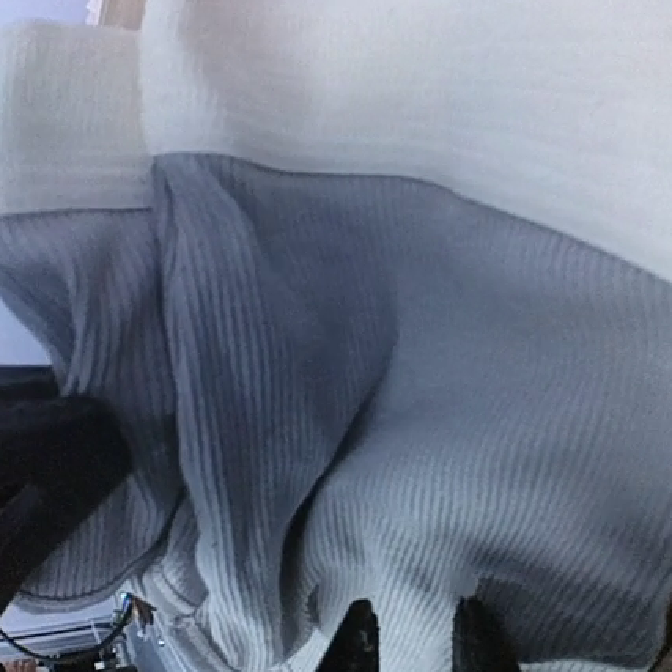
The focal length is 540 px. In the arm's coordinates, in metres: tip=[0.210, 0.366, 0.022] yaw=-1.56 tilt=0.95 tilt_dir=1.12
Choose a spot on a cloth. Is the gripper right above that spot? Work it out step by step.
Cloth: pixel (428, 269)
Spot straight below the gripper: (427, 618)
Offset right in the picture: about 0.003 m
Offset up in the picture: about 0.066 m
Picture right, in the arm's axes = (cos(yaw), sin(yaw)) = (cos(-1.56), sin(-1.56)) = (0.011, -1.000)
Picture up, in the arm's axes = (-sin(yaw), cos(yaw)) = (1.000, 0.011)
Move = offset right * picture right + offset up * picture up = 0.003 * (0.011, -1.000) + 0.066 * (1.000, 0.011) = (0.066, -0.002) m
Target = tip + move = (0.210, 0.366) + (0.066, -0.002) = (0.276, 0.364) m
Distance to move = sqrt(0.066^2 + (-0.002)^2) = 0.066 m
Lined up (within 0.02 m)? 0.066 >= 0.02, so no
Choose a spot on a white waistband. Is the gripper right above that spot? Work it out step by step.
White waistband: pixel (653, 110)
Spot straight below the gripper: (427, 618)
Offset right in the picture: about 0.042 m
Offset up in the picture: about 0.085 m
Picture right, in the arm's axes = (cos(yaw), sin(yaw)) = (cos(-1.56), sin(-1.56)) = (0.011, -1.000)
Picture up, in the arm's axes = (-sin(yaw), cos(yaw)) = (1.000, 0.011)
Move = offset right * picture right + offset up * picture up = 0.042 * (0.011, -1.000) + 0.085 * (1.000, 0.011) = (0.085, -0.041) m
Target = tip + move = (0.210, 0.366) + (0.085, -0.041) = (0.295, 0.325) m
Distance to move = sqrt(0.085^2 + (-0.041)^2) = 0.094 m
Lined up (within 0.02 m)? 0.094 >= 0.02, so no
